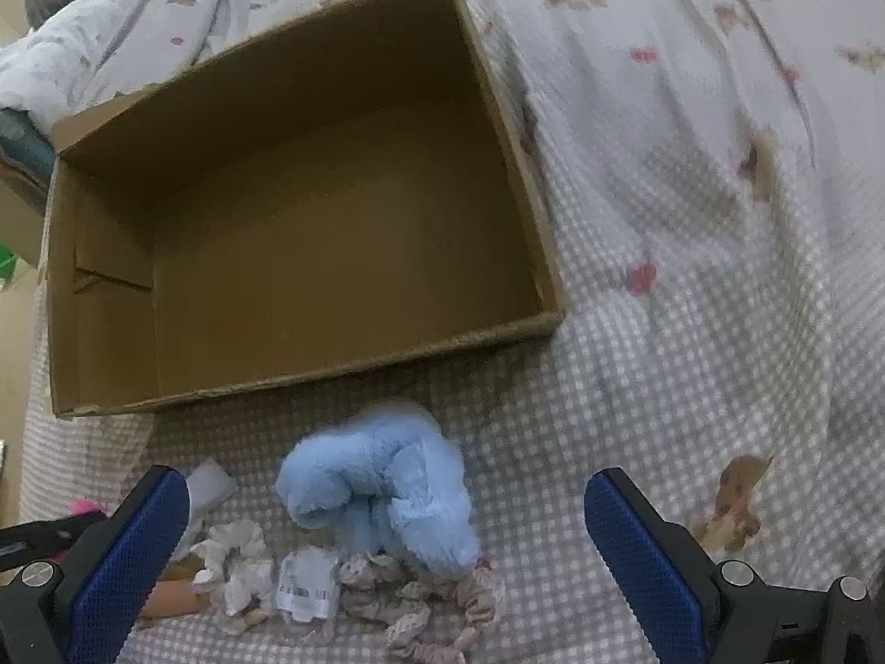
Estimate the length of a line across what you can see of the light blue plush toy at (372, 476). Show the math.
Real size ~ 7.7 cm
Edge pixels: (286, 457), (469, 499)
Size in the image = sqrt((469 - 286)**2 + (499 - 457)**2) = 188 px
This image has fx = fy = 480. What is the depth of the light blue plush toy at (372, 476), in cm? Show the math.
Depth = focal length * real size / size in the image = 480 * 7.7 / 188 = 19.7 cm
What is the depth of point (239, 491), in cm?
26.1
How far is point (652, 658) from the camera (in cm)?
14.8
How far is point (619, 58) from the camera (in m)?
0.304
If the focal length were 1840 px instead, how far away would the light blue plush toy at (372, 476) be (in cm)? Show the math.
Depth = focal length * real size / size in the image = 1840 * 7.7 / 188 = 75.4 cm
